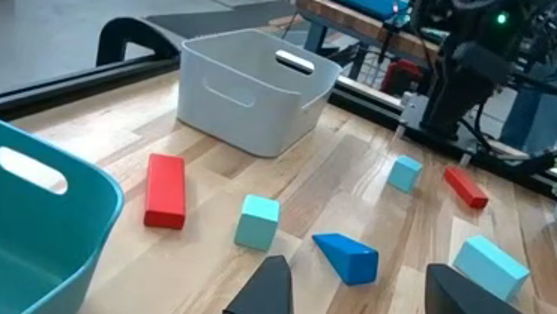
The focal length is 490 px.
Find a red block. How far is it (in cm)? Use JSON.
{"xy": [467, 191], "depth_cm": 62.1}
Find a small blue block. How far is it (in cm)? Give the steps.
Pixel: (355, 259)
Edges: (320, 249), (375, 273)
Span in pixels = sqrt((375 - 320)**2 + (273 - 249)**2) = 60 px
Real span ~ 5.2 cm
Distance from the camera = focal length * real span / span in pixels = 490 * 5.2 / 60 = 42.5 cm
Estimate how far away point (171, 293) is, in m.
0.321
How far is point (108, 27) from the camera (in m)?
0.624
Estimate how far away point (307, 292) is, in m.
0.369
